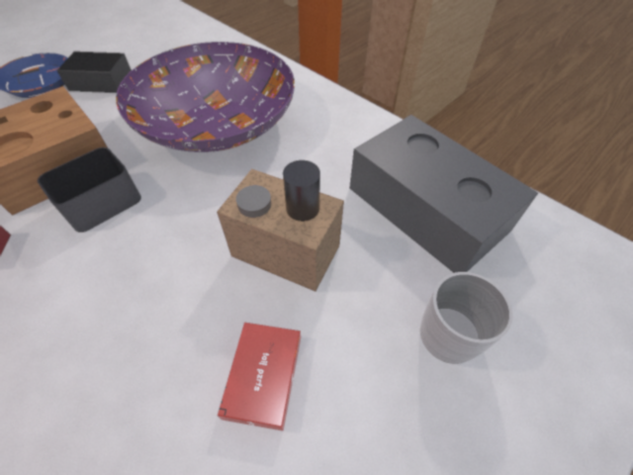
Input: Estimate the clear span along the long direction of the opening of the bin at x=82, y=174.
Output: 63 millimeters
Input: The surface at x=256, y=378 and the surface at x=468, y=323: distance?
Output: 165 millimeters
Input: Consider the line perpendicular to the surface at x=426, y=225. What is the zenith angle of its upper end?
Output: 90 deg
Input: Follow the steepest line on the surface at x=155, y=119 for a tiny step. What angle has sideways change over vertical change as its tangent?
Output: 55 deg
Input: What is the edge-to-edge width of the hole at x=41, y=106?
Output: 21 millimeters
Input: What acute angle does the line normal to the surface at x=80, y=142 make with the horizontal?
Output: 0 deg
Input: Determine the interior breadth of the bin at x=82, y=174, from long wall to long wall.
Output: 47 millimeters
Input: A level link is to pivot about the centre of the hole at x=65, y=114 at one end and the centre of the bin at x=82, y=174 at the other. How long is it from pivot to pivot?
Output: 80 millimeters
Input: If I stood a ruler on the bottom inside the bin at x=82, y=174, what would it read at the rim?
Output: 37 millimeters
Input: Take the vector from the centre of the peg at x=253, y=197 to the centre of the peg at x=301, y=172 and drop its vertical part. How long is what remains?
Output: 37 millimeters
